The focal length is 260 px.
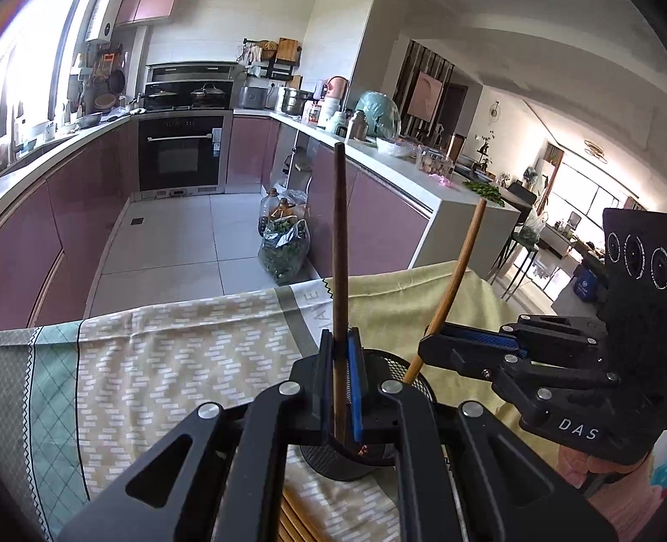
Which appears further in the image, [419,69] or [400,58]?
[419,69]

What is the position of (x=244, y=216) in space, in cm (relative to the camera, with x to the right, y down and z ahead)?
(-70.4, -43.1, 196.3)

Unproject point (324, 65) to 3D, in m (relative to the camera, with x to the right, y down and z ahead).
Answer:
(-0.082, -1.679, 1.662)

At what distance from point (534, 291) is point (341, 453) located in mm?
3912

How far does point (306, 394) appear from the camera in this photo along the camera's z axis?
0.262 ft

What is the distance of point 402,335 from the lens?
1.104 feet

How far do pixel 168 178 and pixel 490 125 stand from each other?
16.611 feet

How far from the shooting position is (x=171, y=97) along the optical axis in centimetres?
153.4

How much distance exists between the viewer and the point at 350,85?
1427 millimetres

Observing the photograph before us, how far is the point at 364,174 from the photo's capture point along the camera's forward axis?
0.935 meters

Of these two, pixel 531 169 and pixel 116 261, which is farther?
pixel 531 169

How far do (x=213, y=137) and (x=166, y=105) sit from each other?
57.2 cm

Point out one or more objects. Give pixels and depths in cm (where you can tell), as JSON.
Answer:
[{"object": "dark chopstick", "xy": [339, 258]}, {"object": "patterned cloth", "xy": [166, 356], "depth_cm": 22.7}, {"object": "mesh cup", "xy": [336, 460]}]

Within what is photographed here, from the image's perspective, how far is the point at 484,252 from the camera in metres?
0.949

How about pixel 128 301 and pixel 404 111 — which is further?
pixel 404 111

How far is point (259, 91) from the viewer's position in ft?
6.091

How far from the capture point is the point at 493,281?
2528mm

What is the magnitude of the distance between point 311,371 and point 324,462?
137 mm
